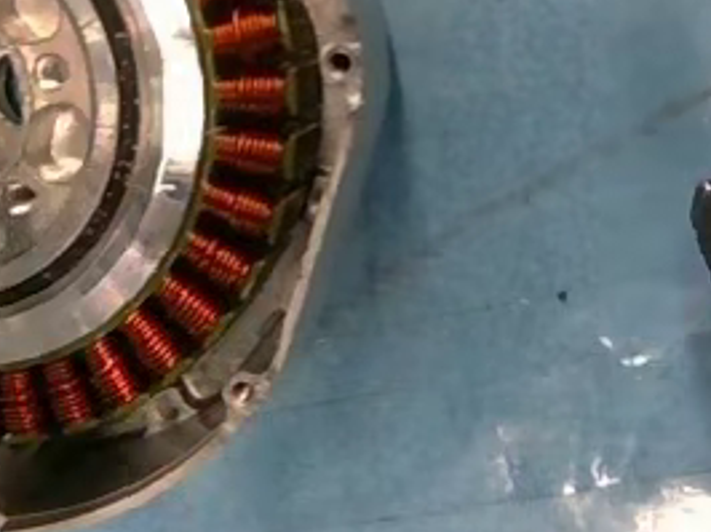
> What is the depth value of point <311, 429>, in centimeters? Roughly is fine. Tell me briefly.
Along the camera's viewing axis, point <311, 429> is 14 centimeters out.
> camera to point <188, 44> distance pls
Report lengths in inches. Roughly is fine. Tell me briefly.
From the lens, point <188, 44> is about 4 inches away.
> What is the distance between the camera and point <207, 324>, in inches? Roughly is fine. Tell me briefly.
The range from the camera to point <207, 324> is 4 inches.
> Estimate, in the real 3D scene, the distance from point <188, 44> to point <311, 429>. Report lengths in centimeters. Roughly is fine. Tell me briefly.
The estimated distance from point <311, 429> to point <188, 44> is 6 centimeters.
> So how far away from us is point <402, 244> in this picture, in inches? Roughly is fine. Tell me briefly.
Point <402, 244> has a depth from the camera of 5 inches.
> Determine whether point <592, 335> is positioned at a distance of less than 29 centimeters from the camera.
Yes
